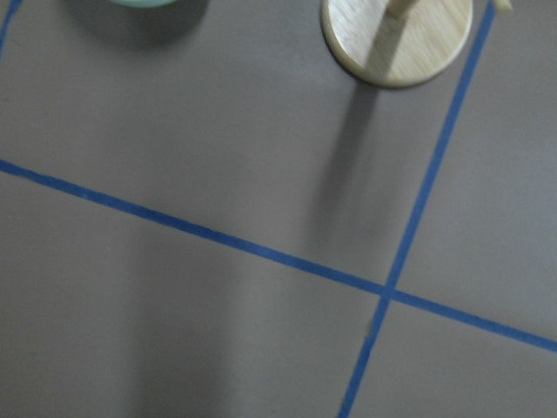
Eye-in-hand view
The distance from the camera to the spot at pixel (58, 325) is 361 mm.
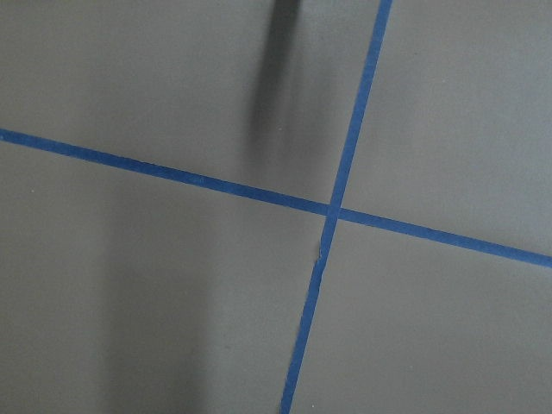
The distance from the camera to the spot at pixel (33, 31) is 325 mm.
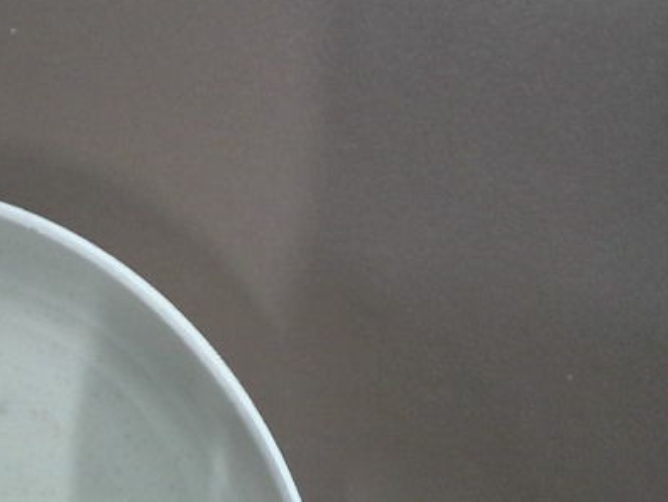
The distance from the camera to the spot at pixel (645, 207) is 174 mm.
